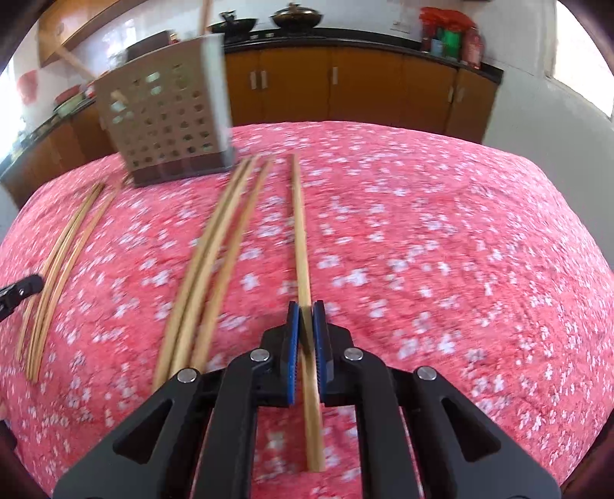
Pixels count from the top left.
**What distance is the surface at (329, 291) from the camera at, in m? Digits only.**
0.14

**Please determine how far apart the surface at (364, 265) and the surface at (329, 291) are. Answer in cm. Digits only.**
3

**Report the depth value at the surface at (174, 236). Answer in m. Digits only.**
0.17

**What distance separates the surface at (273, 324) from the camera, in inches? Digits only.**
5

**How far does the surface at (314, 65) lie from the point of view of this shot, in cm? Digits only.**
98

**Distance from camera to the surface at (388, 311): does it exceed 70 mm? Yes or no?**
yes

